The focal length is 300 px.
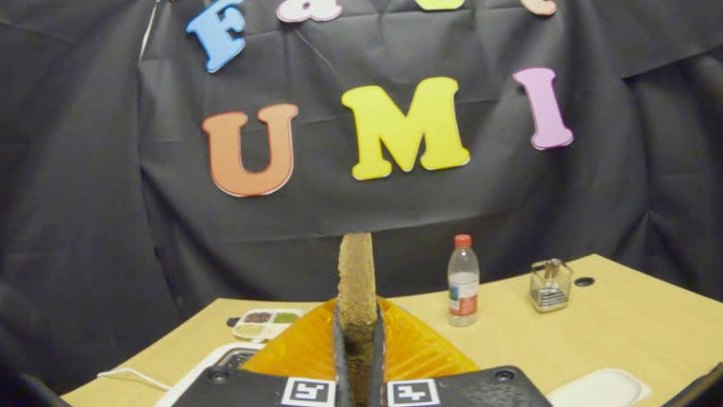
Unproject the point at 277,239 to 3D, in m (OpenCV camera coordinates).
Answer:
(-0.258, 0.133, 0.920)

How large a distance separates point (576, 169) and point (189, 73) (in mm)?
1434

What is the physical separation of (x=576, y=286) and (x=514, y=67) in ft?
2.635

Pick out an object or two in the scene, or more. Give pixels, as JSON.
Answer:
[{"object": "table", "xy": [608, 331]}, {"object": "small clear holder", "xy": [549, 284]}]

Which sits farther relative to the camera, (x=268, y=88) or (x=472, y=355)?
(x=268, y=88)

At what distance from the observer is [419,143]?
89.2 cm

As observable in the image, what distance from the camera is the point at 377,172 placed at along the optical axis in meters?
0.907

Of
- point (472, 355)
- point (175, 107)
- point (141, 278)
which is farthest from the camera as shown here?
point (175, 107)

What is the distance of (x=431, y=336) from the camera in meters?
0.107

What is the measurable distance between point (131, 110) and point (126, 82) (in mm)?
127

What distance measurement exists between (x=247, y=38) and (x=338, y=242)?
0.865 m

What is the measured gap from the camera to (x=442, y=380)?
0.072 metres

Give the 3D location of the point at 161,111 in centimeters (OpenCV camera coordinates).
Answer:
(-70.2, -33.4, 84.4)

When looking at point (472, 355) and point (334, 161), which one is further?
point (334, 161)

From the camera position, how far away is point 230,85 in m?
0.898

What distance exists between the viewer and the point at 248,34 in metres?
0.871

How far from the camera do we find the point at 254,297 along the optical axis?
93.6 centimetres

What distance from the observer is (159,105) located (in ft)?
2.750
